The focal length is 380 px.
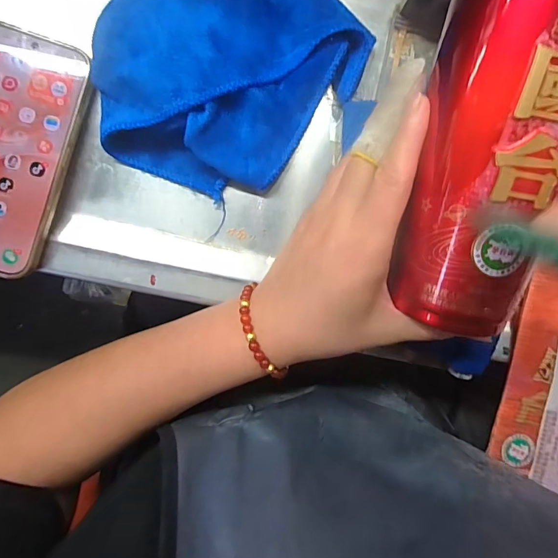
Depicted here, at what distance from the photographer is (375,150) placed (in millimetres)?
194

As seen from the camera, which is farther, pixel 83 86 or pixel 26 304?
pixel 26 304

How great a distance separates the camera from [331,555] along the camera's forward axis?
0.595 ft

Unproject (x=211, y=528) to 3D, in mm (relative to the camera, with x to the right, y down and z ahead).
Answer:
(-31, 116, 194)

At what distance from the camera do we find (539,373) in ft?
0.954

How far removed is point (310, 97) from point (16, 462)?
29.4 centimetres

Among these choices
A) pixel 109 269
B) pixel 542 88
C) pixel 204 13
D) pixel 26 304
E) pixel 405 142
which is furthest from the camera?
pixel 26 304

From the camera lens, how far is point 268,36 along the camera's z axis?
0.805 feet

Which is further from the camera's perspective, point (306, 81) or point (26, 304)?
point (26, 304)

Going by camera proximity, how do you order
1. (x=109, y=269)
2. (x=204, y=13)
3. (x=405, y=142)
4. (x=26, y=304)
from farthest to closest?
1. (x=26, y=304)
2. (x=109, y=269)
3. (x=204, y=13)
4. (x=405, y=142)

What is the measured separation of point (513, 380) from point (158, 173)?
310mm

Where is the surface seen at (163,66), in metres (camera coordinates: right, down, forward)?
(-0.069, -0.129, 0.227)

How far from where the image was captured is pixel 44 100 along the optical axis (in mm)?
254

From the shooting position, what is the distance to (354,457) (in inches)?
9.32

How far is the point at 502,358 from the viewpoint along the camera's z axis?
294 millimetres

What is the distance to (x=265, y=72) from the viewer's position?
0.811 feet

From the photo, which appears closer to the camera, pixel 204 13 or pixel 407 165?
pixel 407 165

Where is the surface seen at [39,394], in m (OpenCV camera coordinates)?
(-0.154, 0.073, 0.269)

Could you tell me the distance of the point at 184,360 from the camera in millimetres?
242

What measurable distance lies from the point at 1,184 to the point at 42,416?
151 mm

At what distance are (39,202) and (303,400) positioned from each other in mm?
220

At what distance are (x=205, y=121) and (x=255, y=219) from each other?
0.076 metres

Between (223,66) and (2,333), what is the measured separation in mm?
1007
